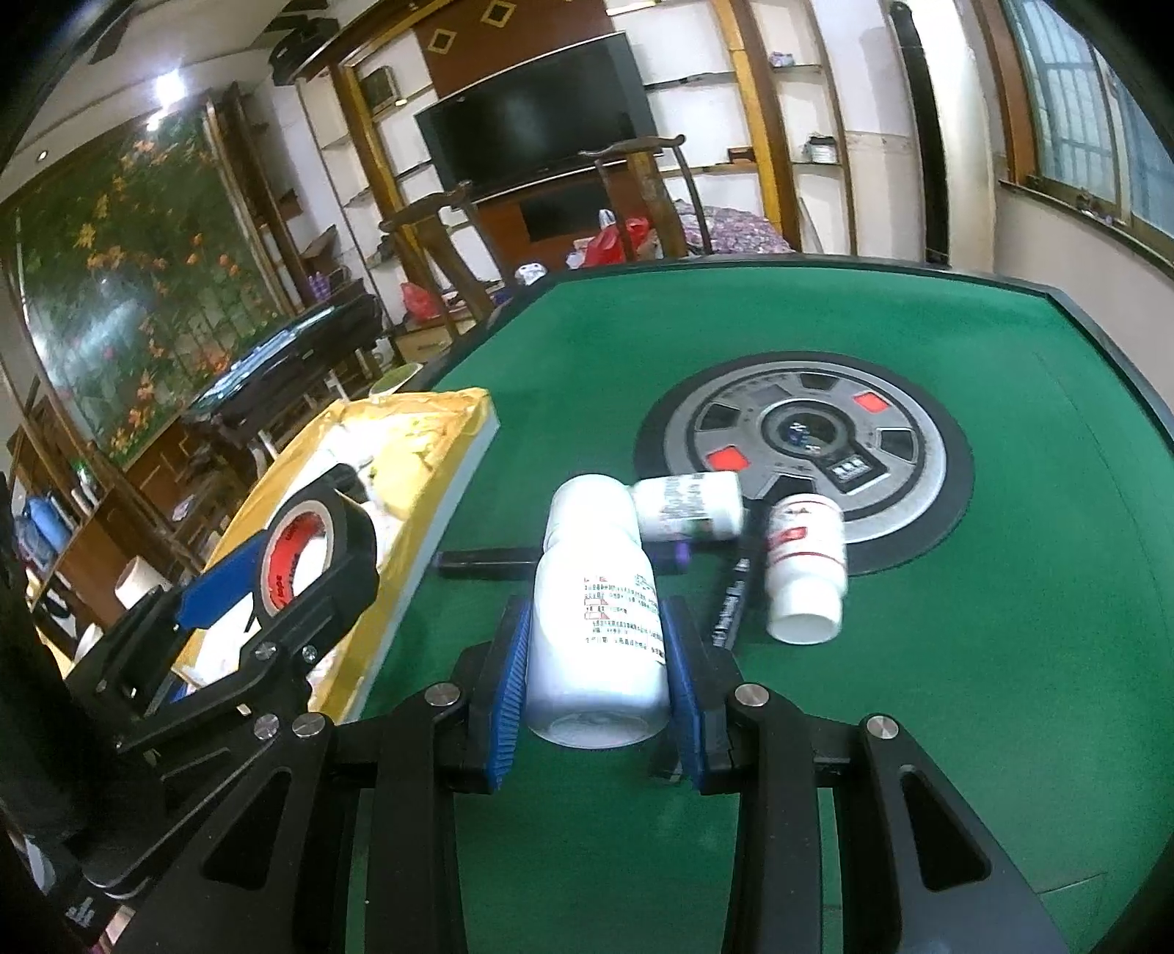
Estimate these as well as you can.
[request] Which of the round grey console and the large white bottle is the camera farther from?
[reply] round grey console
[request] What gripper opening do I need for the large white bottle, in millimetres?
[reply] 32
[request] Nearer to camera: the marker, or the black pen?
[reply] marker
